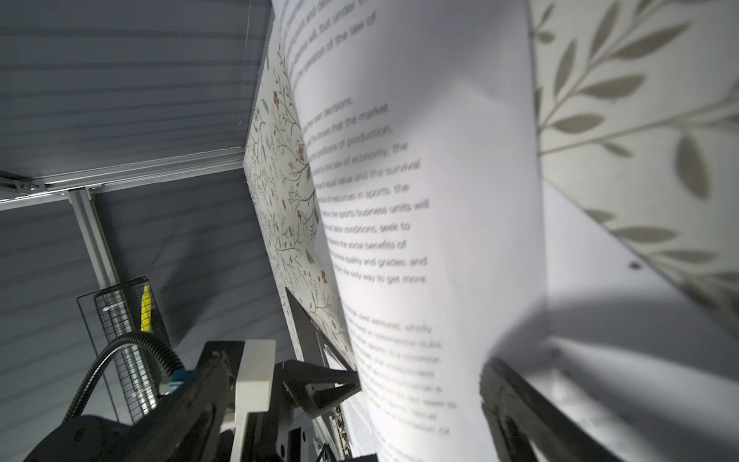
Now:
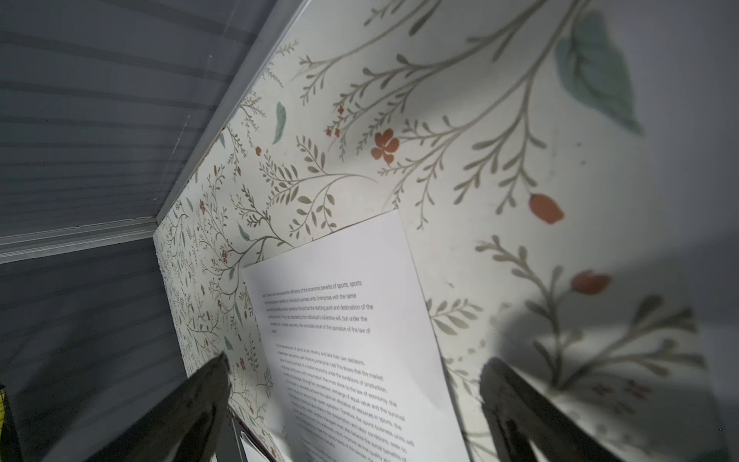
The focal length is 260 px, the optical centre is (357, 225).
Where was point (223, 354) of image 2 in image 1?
[305, 268]
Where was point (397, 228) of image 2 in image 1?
out of view
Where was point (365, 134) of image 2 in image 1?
out of view
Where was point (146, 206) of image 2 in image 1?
[234, 133]
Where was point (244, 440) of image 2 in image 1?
[327, 352]
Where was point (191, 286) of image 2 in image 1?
[274, 204]
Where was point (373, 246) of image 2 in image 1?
out of view
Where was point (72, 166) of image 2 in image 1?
[157, 69]
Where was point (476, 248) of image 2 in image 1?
out of view
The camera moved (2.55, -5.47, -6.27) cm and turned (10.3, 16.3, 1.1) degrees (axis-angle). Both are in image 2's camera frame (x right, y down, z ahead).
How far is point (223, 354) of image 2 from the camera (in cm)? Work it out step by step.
Same point in image 1: (305, 268)
Lens distortion: small, but non-square pixels can throw off triangulation
Depth ~ 38.7 cm
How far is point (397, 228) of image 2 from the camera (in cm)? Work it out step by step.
Same point in image 1: out of view, so can't triangulate
Depth ~ 12.2 cm
